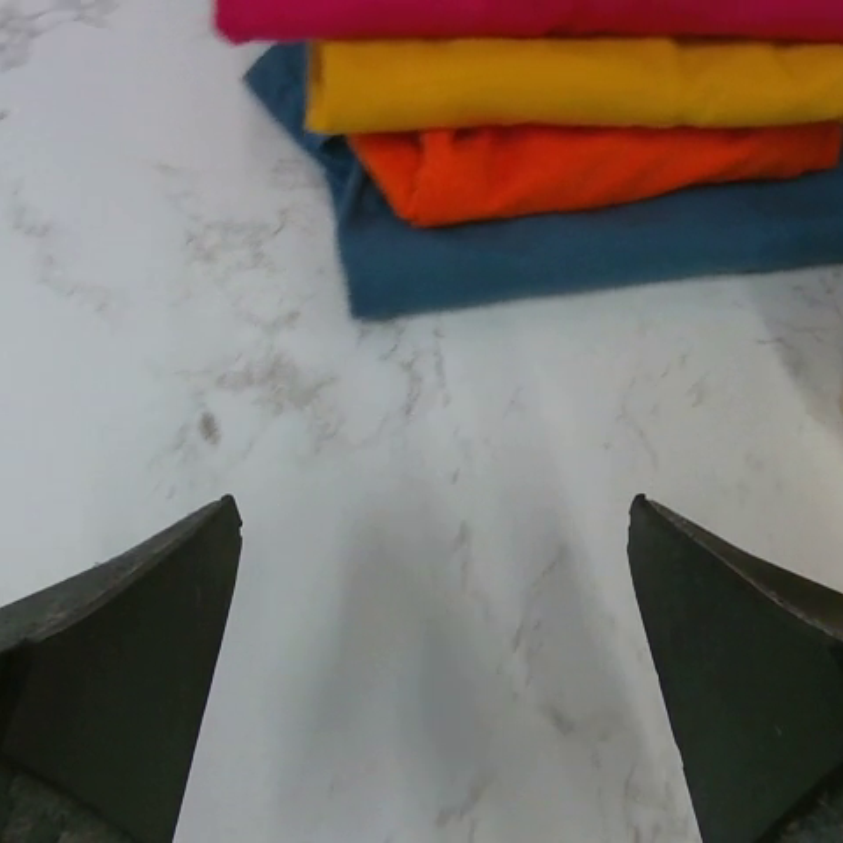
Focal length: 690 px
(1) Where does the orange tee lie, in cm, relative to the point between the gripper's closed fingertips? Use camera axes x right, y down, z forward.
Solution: (0.1, -10.0, 7.3)
